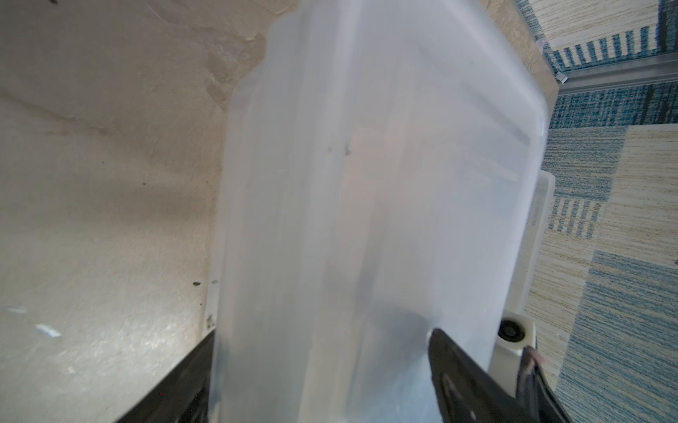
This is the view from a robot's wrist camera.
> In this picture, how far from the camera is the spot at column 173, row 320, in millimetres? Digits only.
130
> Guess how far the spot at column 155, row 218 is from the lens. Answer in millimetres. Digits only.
118
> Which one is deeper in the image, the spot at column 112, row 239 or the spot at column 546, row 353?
spot at column 546, row 353
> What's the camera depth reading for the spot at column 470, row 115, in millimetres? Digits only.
87
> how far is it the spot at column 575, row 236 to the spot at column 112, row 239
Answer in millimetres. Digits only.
695
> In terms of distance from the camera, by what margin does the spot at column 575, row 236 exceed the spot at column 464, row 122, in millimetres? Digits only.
385
